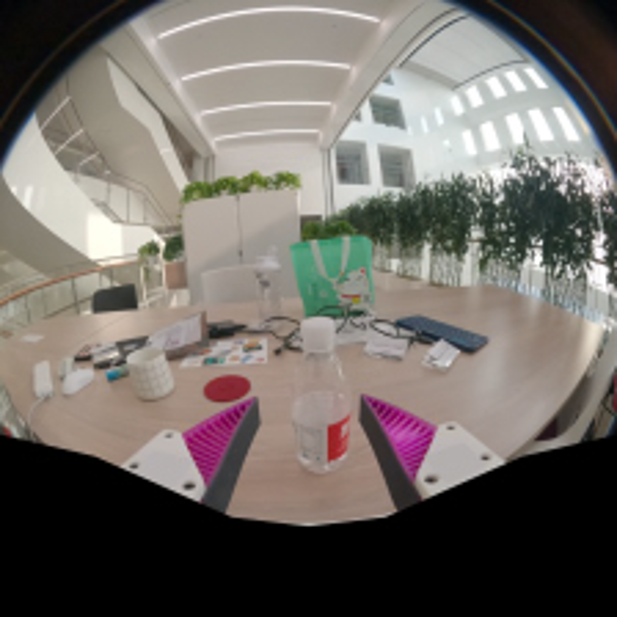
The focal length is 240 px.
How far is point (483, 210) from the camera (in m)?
2.020
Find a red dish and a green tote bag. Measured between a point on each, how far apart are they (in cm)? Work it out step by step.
Red dish: at (227, 389), depth ≈ 39.1 cm
Green tote bag: at (334, 271), depth ≈ 73.5 cm
Gap across the image ≈ 33.9 cm
Depth gap = 73.5 - 39.1 = 34.4 cm
Total distance = √(gap across the image² + depth gap²) = √(33.9² + 34.4²) = 48.3 cm
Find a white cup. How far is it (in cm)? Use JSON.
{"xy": [155, 375], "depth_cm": 33.8}
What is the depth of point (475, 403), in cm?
29.0
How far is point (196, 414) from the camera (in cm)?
31.8
